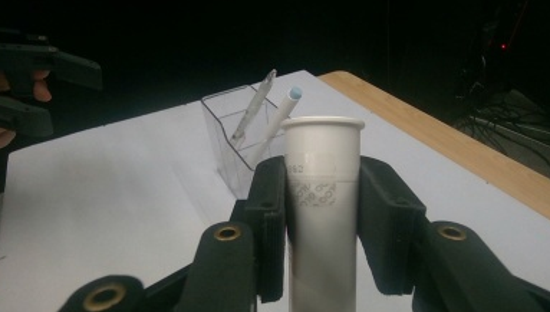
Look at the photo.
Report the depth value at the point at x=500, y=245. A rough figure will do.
29cm
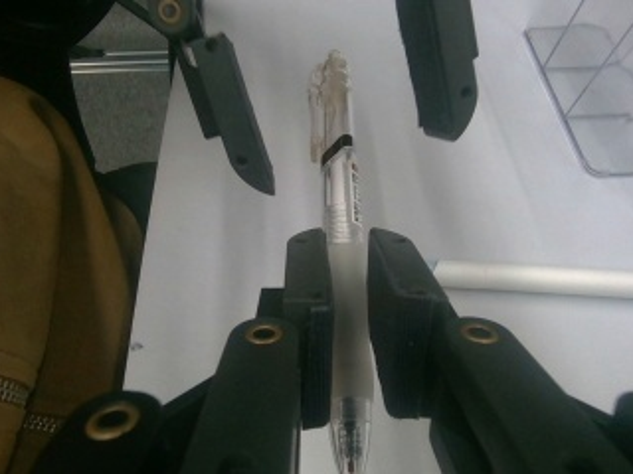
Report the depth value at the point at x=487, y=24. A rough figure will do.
30cm
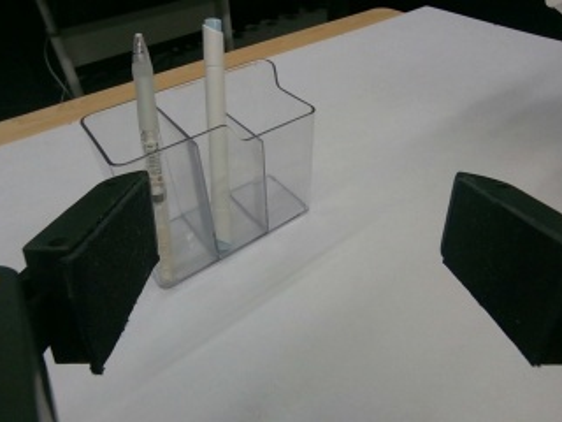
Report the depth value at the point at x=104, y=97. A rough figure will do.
49cm
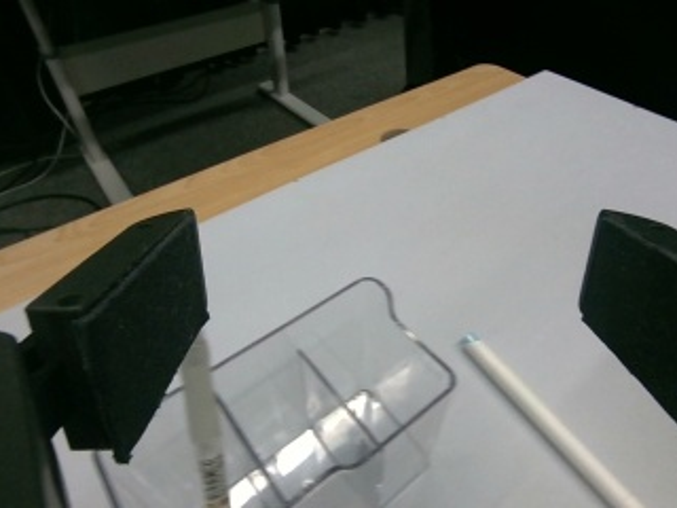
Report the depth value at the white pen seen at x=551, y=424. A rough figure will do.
25cm
